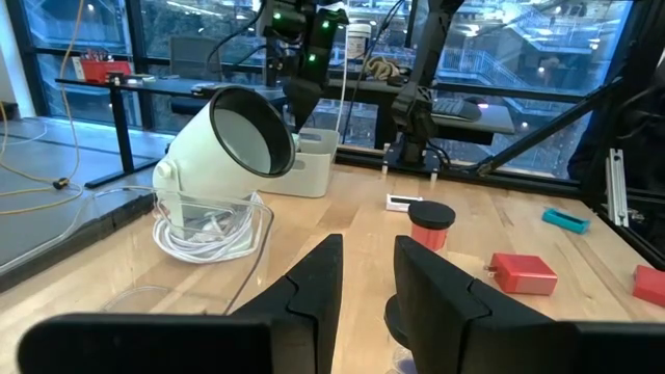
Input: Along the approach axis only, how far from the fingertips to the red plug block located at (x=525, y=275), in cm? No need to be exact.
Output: Around 22 cm forward.
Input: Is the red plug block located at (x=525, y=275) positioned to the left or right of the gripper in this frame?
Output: It's right for the red plug block located at (x=525, y=275).
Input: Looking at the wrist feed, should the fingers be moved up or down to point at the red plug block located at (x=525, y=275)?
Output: Go down.
